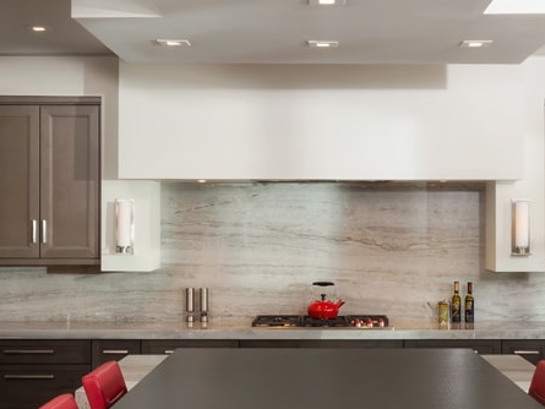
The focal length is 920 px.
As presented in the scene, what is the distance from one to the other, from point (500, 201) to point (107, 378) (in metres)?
3.42

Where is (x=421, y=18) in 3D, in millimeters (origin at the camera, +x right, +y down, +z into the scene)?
(665, -814, 4107)

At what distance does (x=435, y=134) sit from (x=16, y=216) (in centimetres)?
271

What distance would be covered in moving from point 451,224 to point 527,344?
3.53 ft

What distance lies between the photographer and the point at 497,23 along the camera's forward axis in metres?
4.15

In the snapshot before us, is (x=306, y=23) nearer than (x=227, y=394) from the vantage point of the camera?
No

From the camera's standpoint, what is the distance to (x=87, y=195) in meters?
6.00

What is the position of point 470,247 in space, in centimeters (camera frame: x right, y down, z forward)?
(136, 30, 621)

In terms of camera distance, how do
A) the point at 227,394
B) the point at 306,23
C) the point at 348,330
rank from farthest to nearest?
the point at 348,330, the point at 306,23, the point at 227,394

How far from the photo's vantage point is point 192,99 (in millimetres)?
5736

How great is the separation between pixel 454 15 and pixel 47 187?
3075 mm

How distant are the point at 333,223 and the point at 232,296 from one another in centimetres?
86

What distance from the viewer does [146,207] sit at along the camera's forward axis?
6.04m

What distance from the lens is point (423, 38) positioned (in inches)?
177

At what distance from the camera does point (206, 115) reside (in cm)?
573

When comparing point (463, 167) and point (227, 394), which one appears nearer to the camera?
point (227, 394)

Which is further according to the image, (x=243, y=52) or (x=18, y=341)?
(x=18, y=341)

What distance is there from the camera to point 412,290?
6.22 m

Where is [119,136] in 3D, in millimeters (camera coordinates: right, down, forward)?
(-930, -407, 5757)

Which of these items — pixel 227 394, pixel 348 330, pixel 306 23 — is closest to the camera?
pixel 227 394

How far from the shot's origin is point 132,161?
573 centimetres

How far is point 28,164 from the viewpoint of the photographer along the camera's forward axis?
19.8 feet

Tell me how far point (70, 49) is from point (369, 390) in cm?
394
